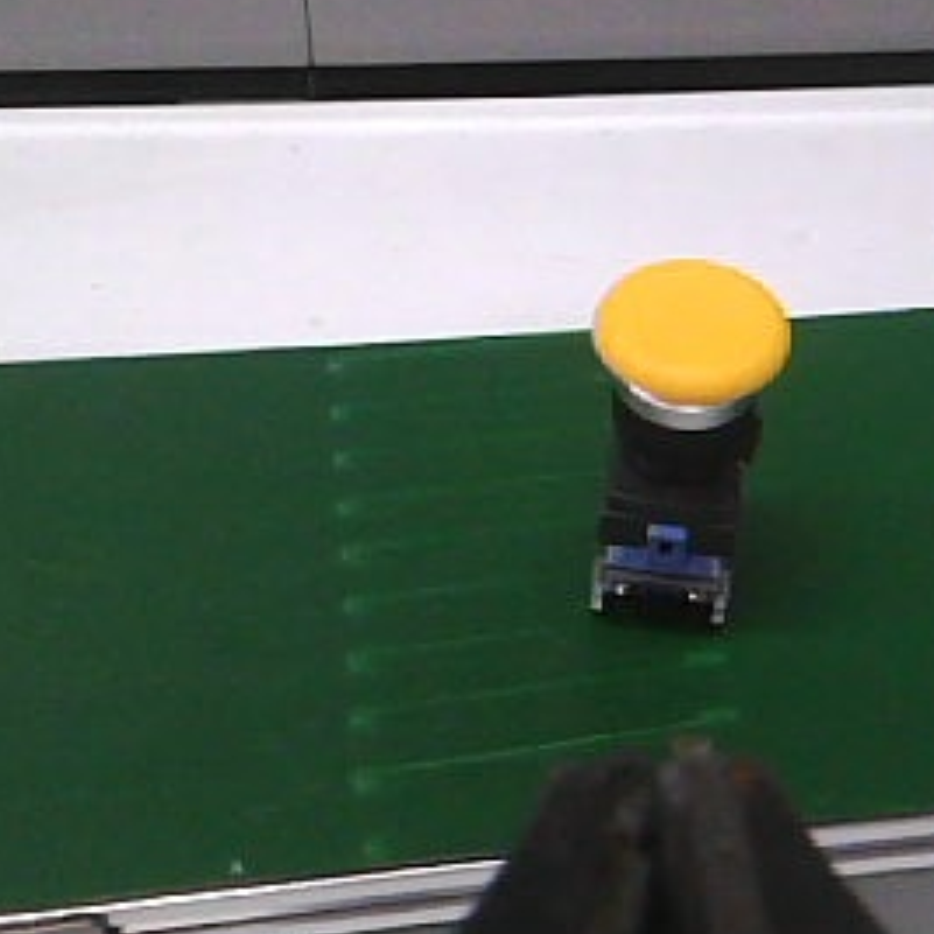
- the yellow button @ column 694, row 330 physical width (centimetres): 3.7
- the yellow button @ column 694, row 330 z-depth (centimetres): 32.5
